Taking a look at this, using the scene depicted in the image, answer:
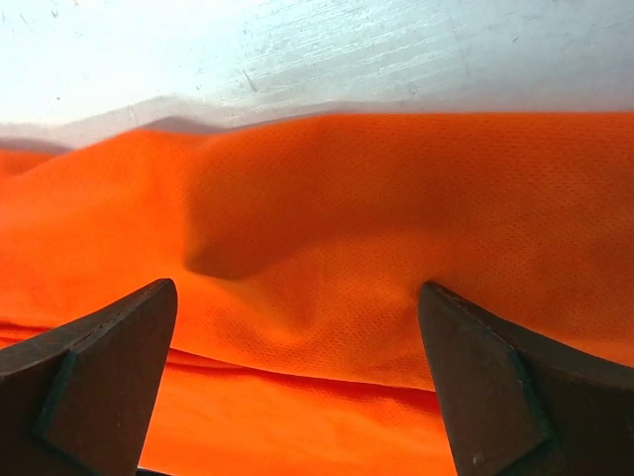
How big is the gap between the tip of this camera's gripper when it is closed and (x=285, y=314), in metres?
0.010

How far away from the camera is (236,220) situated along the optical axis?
13.9 centimetres

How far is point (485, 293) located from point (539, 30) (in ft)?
0.239

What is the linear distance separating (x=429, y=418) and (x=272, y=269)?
0.085 m

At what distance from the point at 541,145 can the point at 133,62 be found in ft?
0.384

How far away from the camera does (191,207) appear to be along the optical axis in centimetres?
13.9

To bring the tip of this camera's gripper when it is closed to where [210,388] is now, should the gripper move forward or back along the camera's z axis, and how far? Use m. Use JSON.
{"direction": "forward", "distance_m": 0.034}

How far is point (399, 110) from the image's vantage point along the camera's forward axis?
116mm

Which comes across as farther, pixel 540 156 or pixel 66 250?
pixel 66 250

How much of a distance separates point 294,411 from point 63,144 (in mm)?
137

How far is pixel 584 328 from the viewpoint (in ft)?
0.433

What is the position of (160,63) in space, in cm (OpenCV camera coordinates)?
(-4.6, -5.2, 12.5)

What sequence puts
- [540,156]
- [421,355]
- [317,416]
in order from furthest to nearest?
1. [317,416]
2. [421,355]
3. [540,156]

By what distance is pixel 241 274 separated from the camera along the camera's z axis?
0.151 metres

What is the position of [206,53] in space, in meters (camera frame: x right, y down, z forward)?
(-0.031, -0.052, 0.120)

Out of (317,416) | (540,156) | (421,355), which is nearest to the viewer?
(540,156)

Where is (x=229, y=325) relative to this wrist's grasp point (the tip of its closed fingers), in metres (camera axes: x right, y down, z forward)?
(-0.025, 0.014, 0.008)

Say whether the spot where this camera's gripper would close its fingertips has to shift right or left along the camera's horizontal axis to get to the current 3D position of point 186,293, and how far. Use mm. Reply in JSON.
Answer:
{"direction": "left", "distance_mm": 41}

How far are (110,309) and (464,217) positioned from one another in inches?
3.90

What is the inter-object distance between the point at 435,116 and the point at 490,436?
0.078 m

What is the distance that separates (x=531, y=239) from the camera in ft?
0.394

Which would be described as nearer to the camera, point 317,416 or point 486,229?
point 486,229

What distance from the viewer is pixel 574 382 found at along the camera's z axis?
0.067 metres

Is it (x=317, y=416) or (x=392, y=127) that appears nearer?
(x=392, y=127)

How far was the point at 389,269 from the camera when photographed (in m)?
0.139

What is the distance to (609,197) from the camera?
110 mm

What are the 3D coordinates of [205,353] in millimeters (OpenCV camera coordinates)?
(-43, 45, 166)
